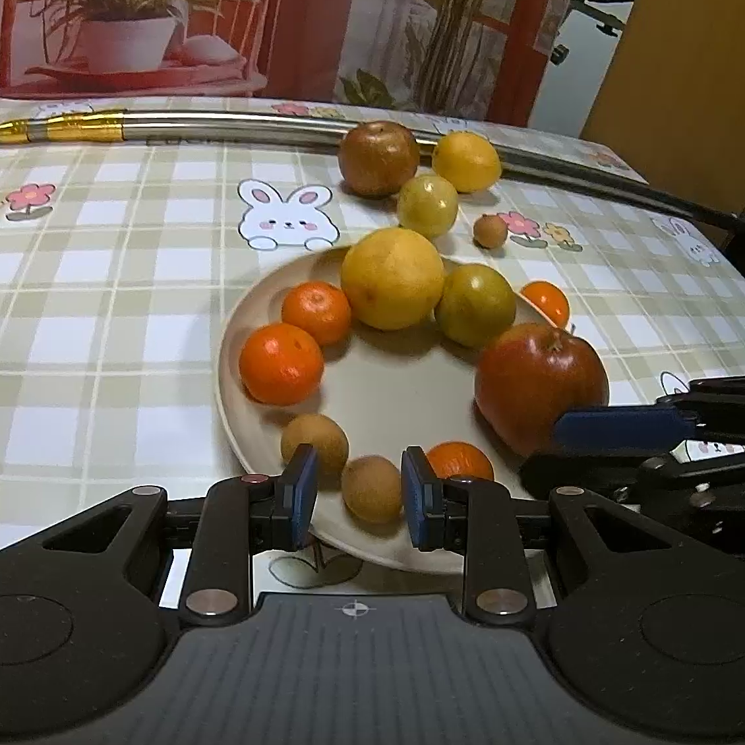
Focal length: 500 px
From the camera's view, relative to the red apple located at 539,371, the yellow lemon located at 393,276 is on the left.
In this photo, the way the red apple must go, left or right, to reach the plate located at 393,389 is left.
the location of the yellow-green fruit located at 477,306 relative to the red apple located at 539,371, in camera left/right, up/down, forward/back: 1.8 cm to the left, 3.2 cm up and 4.6 cm forward
Considering only the image's vertical axis, the way the yellow lemon lies from the plate located at 393,389 is up.
